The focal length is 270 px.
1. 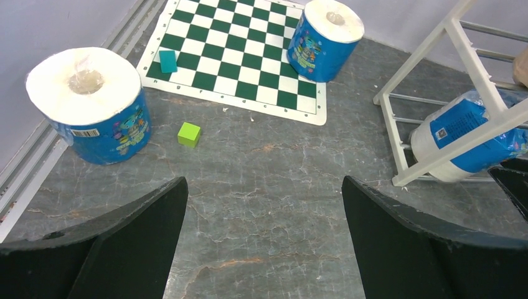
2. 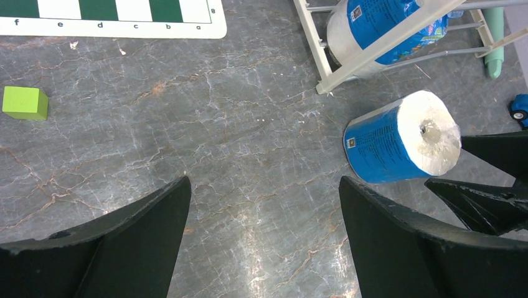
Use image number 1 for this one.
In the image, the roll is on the left.
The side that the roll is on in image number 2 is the right.
